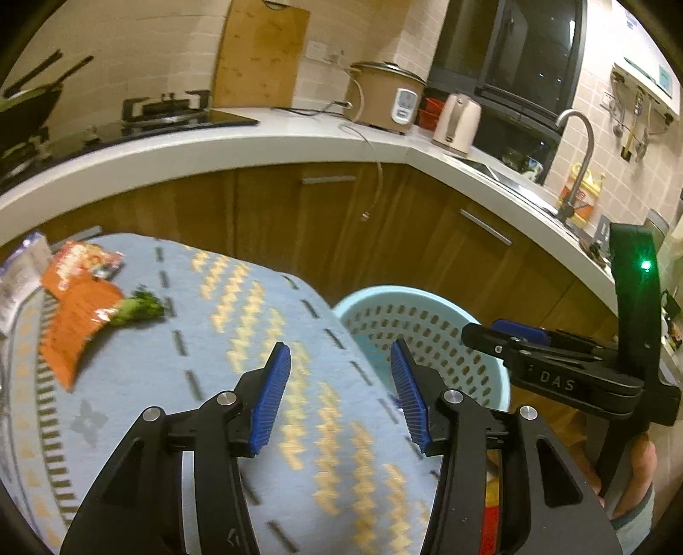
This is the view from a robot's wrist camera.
### Say whether pixel (278, 166) is located less than 9 inches from the camera that shot this. (yes/no)
No.

### Say how far pixel (216, 381) is from the blue patterned cloth at (265, 324).
Approximately 2.7 inches.

### How far is the blue patterned cloth at (265, 324) from where the picture was taken?
Approximately 8.6 inches.

### Depth to pixel (200, 295), please.
Approximately 8.6 inches.

### How far is pixel (508, 238) from where the picture was taken?
Approximately 19.8 inches.

### Give me the range from the camera to pixel (364, 329).
Approximately 16.7 inches.

